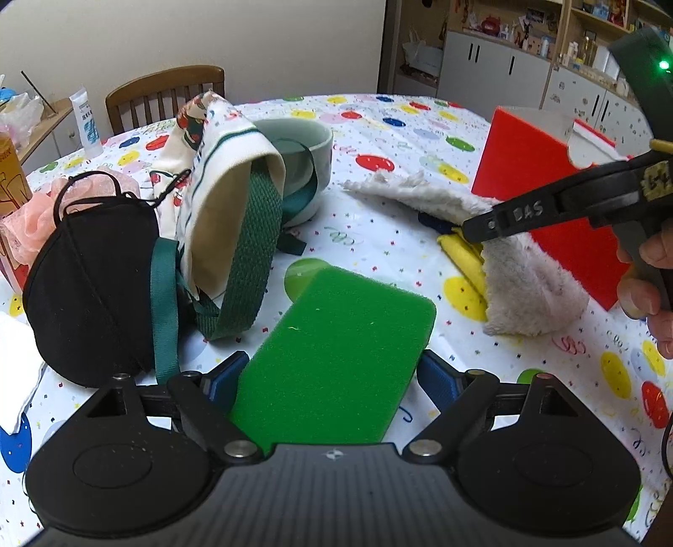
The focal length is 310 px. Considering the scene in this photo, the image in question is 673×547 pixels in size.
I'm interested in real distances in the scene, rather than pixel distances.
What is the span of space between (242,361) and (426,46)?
316.5cm

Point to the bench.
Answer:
[379, 236]

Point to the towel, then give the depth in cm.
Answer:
[526, 286], 17.9 cm

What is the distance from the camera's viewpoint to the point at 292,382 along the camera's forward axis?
0.125 meters

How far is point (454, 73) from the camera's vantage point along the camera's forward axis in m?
2.002

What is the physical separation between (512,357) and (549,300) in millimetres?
48

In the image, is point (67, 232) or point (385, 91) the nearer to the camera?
point (67, 232)

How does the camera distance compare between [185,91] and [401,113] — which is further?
[185,91]

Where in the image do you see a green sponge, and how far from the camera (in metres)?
(337, 358), 0.131 metres

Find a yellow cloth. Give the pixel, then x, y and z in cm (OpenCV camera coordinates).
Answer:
[463,261], at (10.0, -1.5, 22.9)

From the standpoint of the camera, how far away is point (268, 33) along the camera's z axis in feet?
2.919

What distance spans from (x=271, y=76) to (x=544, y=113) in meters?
1.061

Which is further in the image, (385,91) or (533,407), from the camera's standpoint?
(385,91)

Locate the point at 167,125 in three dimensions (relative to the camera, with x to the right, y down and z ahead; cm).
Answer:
(-28.7, -26.7, 44.2)

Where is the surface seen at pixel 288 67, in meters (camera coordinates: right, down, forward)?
(-0.177, -0.838, 1.027)

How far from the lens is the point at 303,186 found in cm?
21.2

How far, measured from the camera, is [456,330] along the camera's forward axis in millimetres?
197

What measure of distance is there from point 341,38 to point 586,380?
1.373 m

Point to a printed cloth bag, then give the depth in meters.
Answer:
(227, 168), 0.142 meters

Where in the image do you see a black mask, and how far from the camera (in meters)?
[93,286], 0.142 meters

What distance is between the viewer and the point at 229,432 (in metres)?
0.066

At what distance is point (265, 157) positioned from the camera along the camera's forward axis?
0.501ft

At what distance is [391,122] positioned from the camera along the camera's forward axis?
0.464 m
